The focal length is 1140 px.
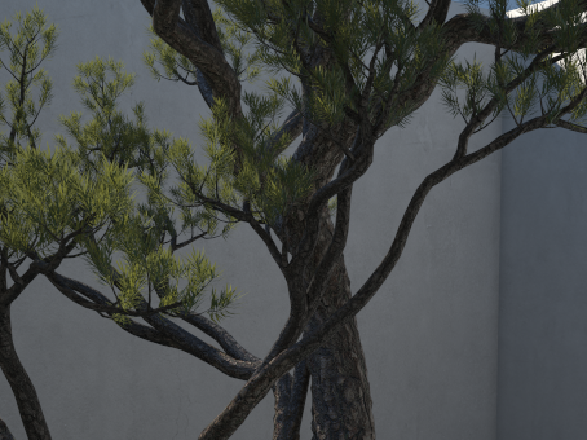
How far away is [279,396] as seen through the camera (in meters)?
2.55

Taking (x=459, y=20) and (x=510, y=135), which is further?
(x=459, y=20)

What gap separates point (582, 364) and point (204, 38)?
14.1 ft

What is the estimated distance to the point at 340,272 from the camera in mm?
2532

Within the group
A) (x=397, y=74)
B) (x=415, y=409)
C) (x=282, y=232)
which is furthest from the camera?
(x=415, y=409)

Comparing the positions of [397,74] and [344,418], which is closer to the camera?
[397,74]

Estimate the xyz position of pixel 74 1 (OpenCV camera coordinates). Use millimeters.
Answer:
(-965, -954, 5330)

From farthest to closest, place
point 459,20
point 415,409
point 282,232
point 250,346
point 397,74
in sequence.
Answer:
point 415,409
point 250,346
point 459,20
point 282,232
point 397,74

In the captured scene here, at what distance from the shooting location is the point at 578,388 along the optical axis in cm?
604

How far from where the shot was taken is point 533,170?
6444mm

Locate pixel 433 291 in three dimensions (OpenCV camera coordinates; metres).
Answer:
(0.78, 0.40, 6.36)

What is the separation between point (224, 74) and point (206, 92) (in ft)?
2.00

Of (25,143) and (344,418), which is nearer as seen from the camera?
(344,418)

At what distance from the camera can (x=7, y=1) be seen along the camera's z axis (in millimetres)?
5166

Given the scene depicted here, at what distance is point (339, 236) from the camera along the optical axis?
1967 millimetres

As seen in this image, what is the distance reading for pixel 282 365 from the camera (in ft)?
6.46

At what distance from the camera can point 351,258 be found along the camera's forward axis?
19.9 ft

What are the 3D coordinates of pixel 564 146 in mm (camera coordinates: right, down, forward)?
(1481, -400, 6253)

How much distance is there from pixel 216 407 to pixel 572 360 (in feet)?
6.45

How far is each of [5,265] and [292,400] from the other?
116 cm

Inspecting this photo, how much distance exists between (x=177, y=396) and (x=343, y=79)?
3.90 metres

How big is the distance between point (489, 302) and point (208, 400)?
6.22 ft

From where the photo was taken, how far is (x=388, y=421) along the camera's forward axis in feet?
20.2
